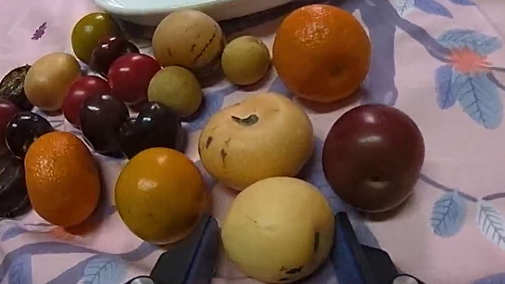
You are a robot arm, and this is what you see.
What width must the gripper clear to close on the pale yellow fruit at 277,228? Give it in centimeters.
About 3.5 cm.
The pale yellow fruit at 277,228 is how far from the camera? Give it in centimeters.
About 9.5 cm.
